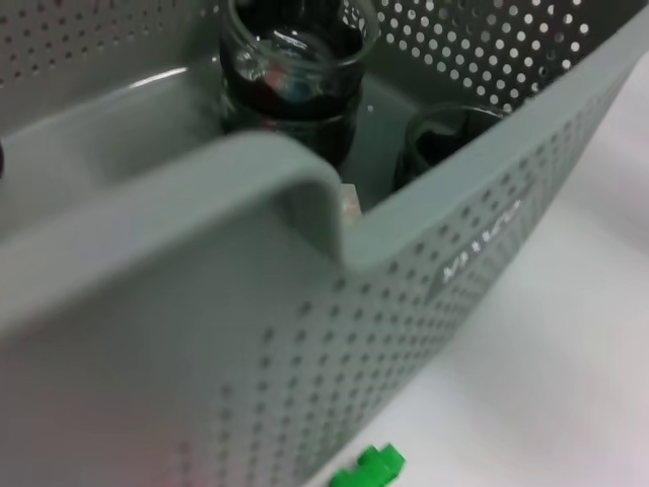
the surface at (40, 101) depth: 34 cm.
